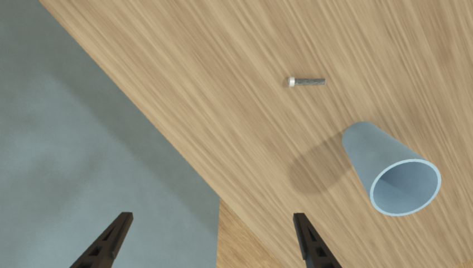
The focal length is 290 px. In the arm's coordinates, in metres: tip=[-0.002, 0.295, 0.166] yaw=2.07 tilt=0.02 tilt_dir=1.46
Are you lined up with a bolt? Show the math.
Bolt: at (305, 81)
Going straight down, the gripper lands at: (223, 81)
Offset right in the image ≈ 0.097 m
Offset up in the image ≈ 0.003 m
Image right, in the arm's axes = (cos(yaw), sin(yaw)) = (cos(2.07), sin(2.07)) = (-0.479, 0.878)
Image up, in the arm's axes = (-sin(yaw), cos(yaw)) = (-0.878, -0.479)
Move = offset right * image right + offset up * image up = 0.097 * (-0.479, 0.878) + 0.003 * (-0.878, -0.479) = (-0.049, 0.084) m
New position = tip + move = (-0.002, 0.295) + (-0.049, 0.084) = (-0.051, 0.379) m
Distance to move = sqrt((-0.049)^2 + 0.084^2) = 0.097 m
Lined up (within 0.02 m)? 0.097 >= 0.02, so no
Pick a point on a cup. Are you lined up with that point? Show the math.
Cup: at (397, 182)
Going straight down, the gripper lands at: (223, 81)
Offset right in the image ≈ 0.199 m
Offset up in the image ≈ -0.096 m
Image right, in the arm's axes = (cos(yaw), sin(yaw)) = (cos(2.07), sin(2.07)) = (-0.479, 0.878)
Image up, in the arm's axes = (-sin(yaw), cos(yaw)) = (-0.878, -0.479)
Move = offset right * image right + offset up * image up = 0.199 * (-0.479, 0.878) + (-0.096) * (-0.878, -0.479) = (-0.011, 0.221) m
New position = tip + move = (-0.002, 0.295) + (-0.011, 0.221) = (-0.013, 0.516) m
Distance to move = sqrt((-0.011)^2 + 0.221^2) = 0.221 m
Lined up (within 0.02 m)? 0.221 >= 0.02, so no
